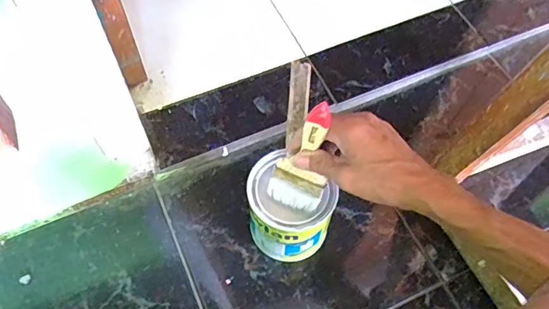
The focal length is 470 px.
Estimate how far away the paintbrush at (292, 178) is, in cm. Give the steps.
Edge pixels: (327, 101), (282, 204)
Real span parallel to the image plane ≈ 11.4 cm
Span in pixels = sqrt((327 - 282)^2 + (204 - 101)^2) = 112 px
Distance = focal length * real span / span in pixels = 470 * 11.4 / 112 = 47.8 cm
